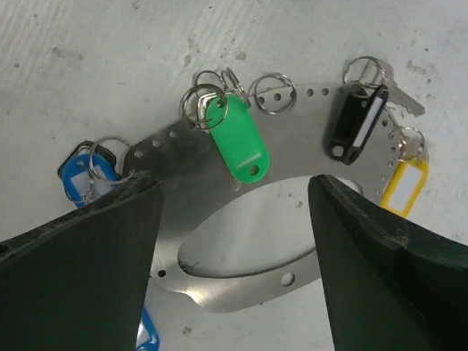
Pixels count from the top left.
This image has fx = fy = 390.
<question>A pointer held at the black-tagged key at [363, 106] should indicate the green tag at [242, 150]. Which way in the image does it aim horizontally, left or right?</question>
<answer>Left</answer>
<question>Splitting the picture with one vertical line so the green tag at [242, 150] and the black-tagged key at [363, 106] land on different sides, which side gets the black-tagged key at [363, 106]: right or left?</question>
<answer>Right</answer>
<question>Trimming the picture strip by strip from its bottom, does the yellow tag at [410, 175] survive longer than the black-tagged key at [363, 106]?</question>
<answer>No</answer>
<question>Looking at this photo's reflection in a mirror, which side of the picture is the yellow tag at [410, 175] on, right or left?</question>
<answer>Left</answer>
